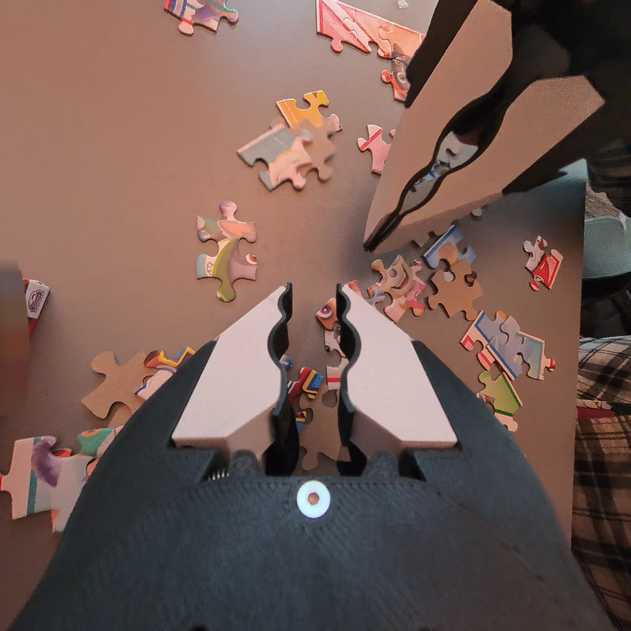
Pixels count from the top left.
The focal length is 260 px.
- camera proximity point [283, 241] vs point [133, 265]: Point [133, 265].
- camera proximity point [604, 511] vs point [599, 88]: Point [599, 88].
- camera proximity point [298, 345] vs point [452, 276]: Point [298, 345].
- measured distance point [604, 511] to point [452, 276]: 295 millimetres.
- point [60, 38] z-depth: 152 millimetres.
